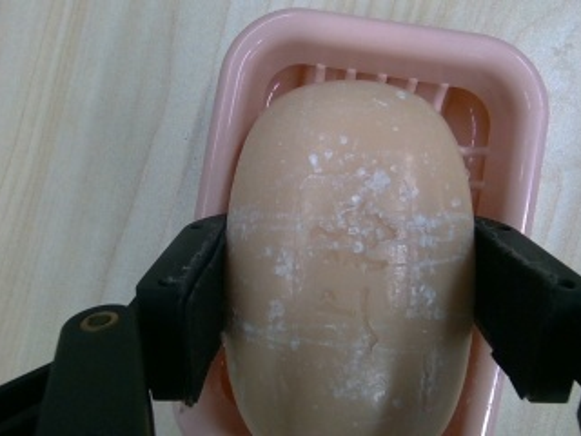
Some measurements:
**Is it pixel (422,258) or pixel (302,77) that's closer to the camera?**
Pixel (422,258)

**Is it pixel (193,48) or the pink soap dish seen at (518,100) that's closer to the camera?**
The pink soap dish seen at (518,100)

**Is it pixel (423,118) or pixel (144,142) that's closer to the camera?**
Pixel (423,118)

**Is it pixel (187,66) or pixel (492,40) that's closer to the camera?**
Pixel (492,40)

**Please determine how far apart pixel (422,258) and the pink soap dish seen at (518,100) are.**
2.1 inches

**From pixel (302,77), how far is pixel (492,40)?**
2.0 inches

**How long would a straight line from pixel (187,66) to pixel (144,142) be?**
1.2 inches

